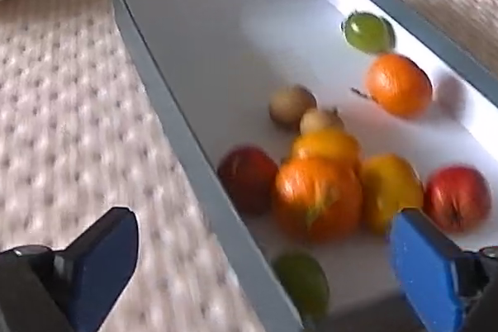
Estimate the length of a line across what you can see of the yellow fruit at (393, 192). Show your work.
Physical span ≈ 2.7 cm
Edges: (363, 194), (423, 192)
Span in pixels = √((423 - 363)² + (194 - 192)²) = 60 px
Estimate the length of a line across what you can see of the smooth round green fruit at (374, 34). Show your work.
Physical span ≈ 3.7 cm
Edges: (343, 24), (395, 42)
Span in pixels = √((395 - 343)² + (42 - 24)²) = 55 px
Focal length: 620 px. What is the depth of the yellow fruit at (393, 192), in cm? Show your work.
Depth = focal length · physical span / span in pixels = 620 · 2.7 / 60 = 27.9 cm
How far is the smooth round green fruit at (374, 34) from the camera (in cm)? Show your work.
Depth = focal length · physical span / span in pixels = 620 · 3.7 / 55 = 41.7 cm
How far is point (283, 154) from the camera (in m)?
0.324
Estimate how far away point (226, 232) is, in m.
0.252
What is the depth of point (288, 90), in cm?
33.4
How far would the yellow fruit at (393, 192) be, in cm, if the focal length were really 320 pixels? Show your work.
Depth = focal length · physical span / span in pixels = 320 · 2.7 / 60 = 14.4 cm
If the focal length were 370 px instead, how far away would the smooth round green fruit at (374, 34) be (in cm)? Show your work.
Depth = focal length · physical span / span in pixels = 370 · 3.7 / 55 = 24.9 cm
